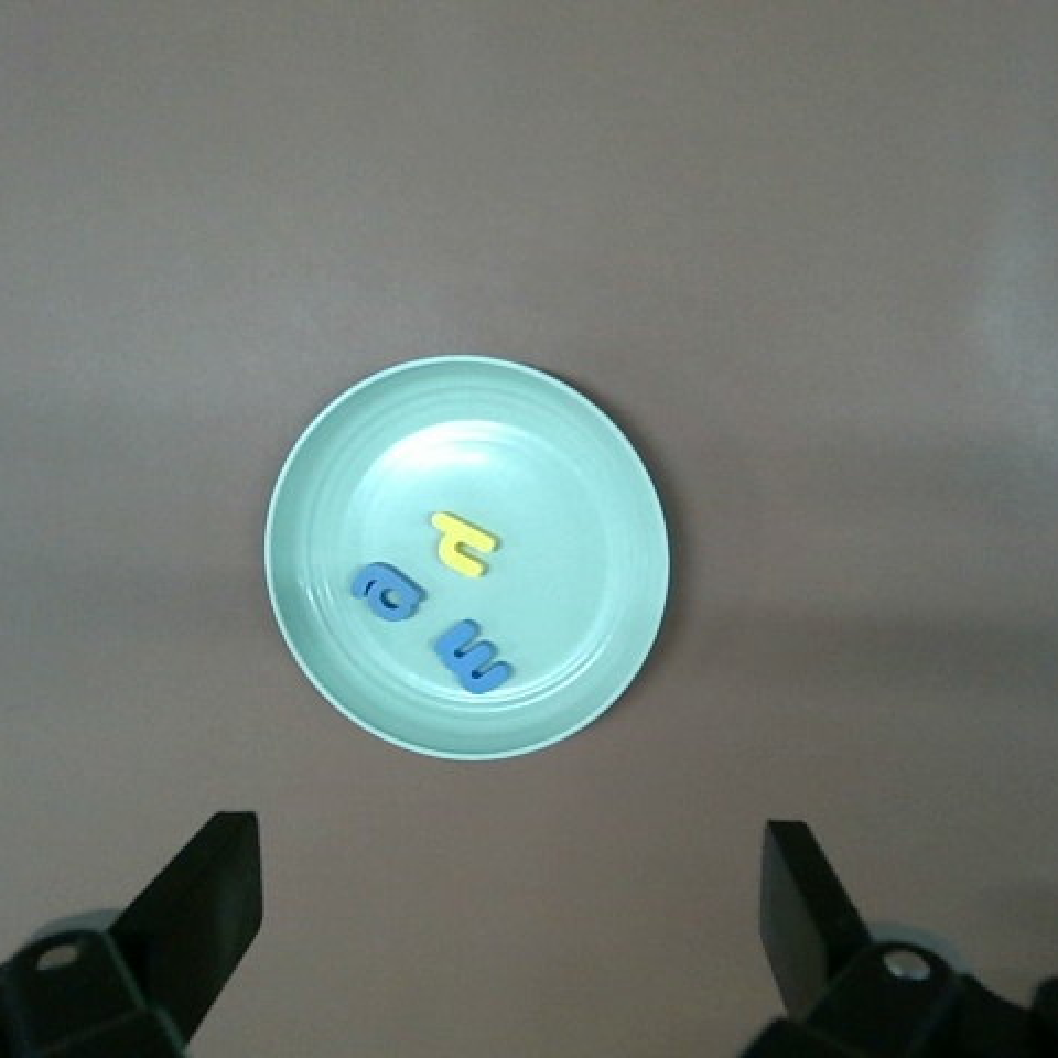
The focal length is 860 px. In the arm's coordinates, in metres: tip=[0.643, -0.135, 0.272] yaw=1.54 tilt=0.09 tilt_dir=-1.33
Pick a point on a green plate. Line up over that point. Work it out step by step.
Green plate: at (483, 441)
Where the gripper would land: (595, 601)
Error right in the picture ~ -0.055 m
Error up in the picture ~ 0.080 m
Picture right, in the arm's axes = (cos(yaw), sin(yaw)) = (cos(1.54), sin(1.54)) = (0.031, 1.000)
Picture up, in the arm's axes = (-sin(yaw), cos(yaw)) = (-1.000, 0.031)
Move = error right * picture right + error up * picture up = -0.055 * (0.031, 1.000) + 0.080 * (-1.000, 0.031) = (-0.082, -0.053) m
New position = tip + move = (0.643, -0.135) + (-0.082, -0.053) = (0.561, -0.188) m
Distance to move = sqrt((-0.082)**2 + (-0.053)**2) = 0.098 m
Lined up to begin with (within 0.02 m)? 0.098 >= 0.02, so no
